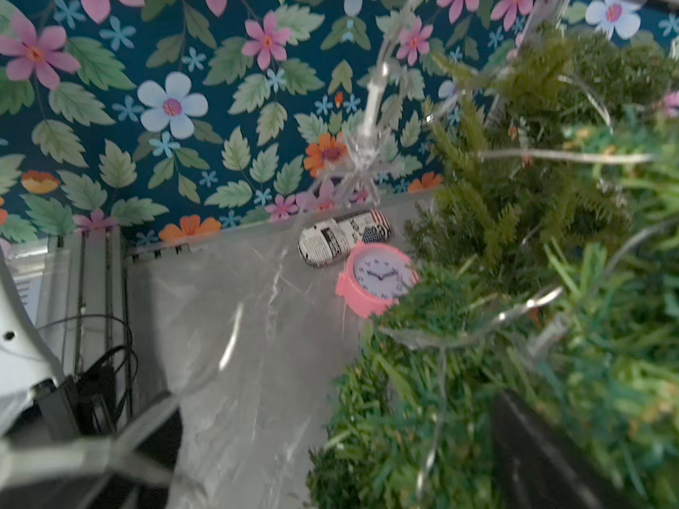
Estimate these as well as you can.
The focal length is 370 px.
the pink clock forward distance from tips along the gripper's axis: 37.0 cm
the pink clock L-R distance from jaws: right 7.6 cm
